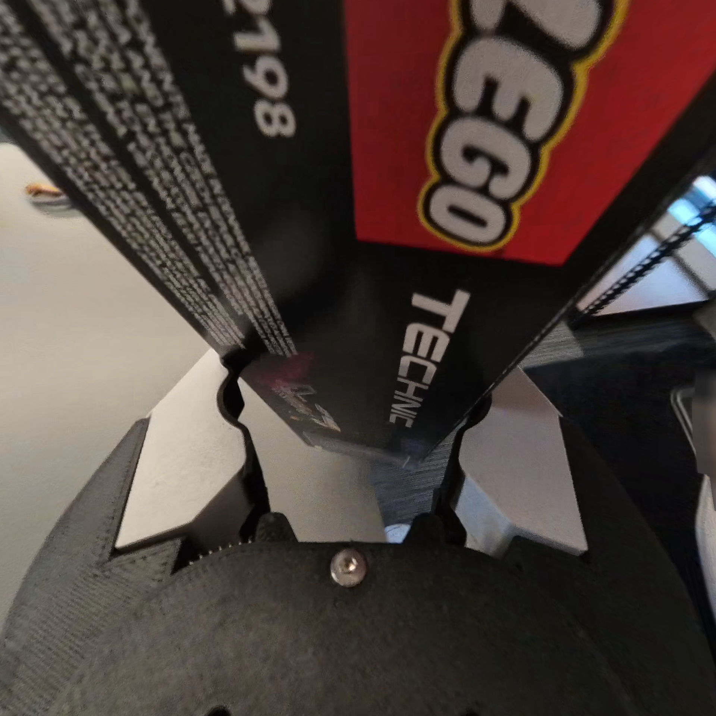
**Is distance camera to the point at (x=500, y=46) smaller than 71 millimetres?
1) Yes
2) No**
1)

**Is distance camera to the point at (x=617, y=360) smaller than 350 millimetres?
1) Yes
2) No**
2)

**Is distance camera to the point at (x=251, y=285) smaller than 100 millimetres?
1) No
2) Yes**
2)

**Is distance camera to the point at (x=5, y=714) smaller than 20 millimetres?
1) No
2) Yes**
1)

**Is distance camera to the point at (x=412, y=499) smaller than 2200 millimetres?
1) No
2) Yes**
2)

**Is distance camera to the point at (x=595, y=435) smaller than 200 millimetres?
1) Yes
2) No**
2)

